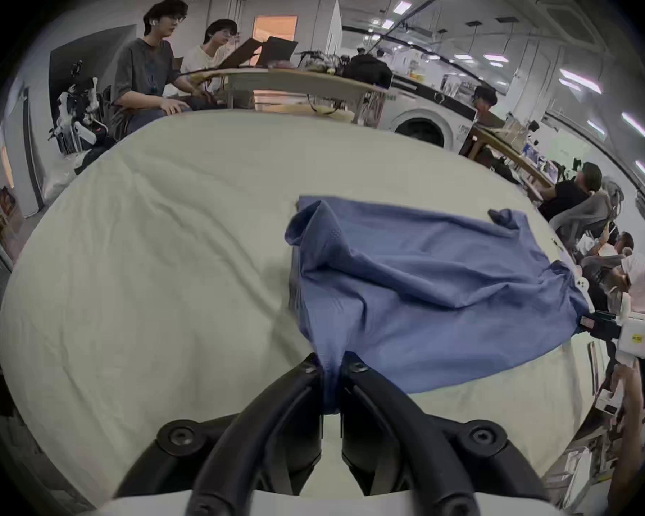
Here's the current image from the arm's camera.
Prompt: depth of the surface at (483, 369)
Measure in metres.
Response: Measured from the camera, the surface at (483, 369) is 0.148 m away.

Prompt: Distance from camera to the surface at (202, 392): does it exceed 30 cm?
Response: nope

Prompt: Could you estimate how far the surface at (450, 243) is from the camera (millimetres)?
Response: The z-distance from the camera to the surface at (450, 243) is 256 mm.

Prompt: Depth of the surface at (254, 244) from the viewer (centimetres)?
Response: From the lens, the surface at (254, 244) is about 22.8 cm away.

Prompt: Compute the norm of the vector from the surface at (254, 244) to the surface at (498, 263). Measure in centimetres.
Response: The distance from the surface at (254, 244) to the surface at (498, 263) is 35.3 cm.

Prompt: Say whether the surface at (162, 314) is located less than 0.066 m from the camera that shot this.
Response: nope

